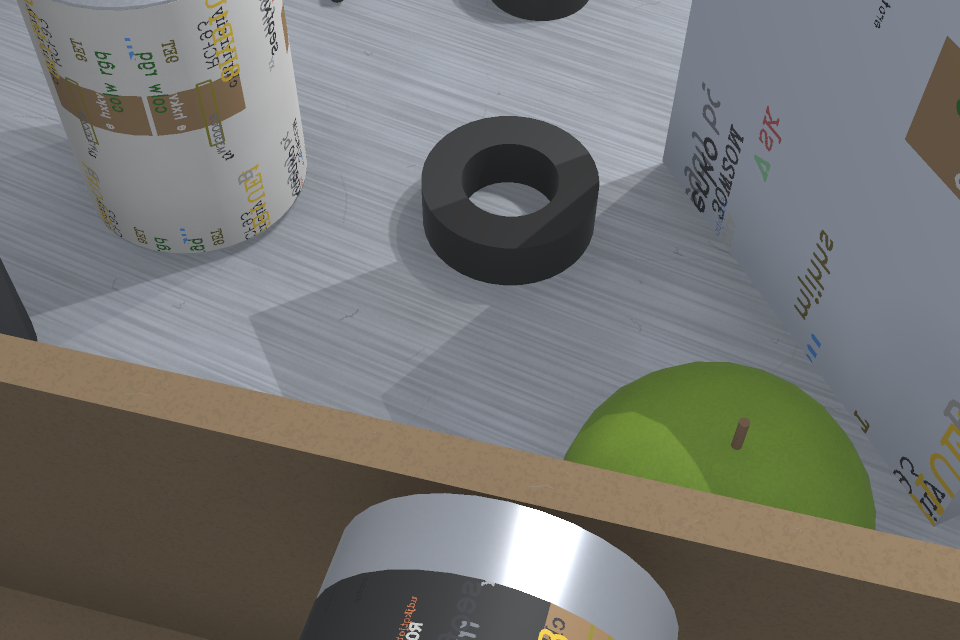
The surface at (686, 636) lies at roughly 0.249 meters from the camera.
Between the surface at (64, 110) and the surface at (877, 628), the one more in the foreground is the surface at (877, 628).
The surface at (825, 261) is at a depth of 0.355 meters.
Comparing the surface at (806, 473) with the surface at (101, 399), the object at greater depth is the surface at (806, 473).
The depth of the surface at (399, 254) is 0.408 meters.
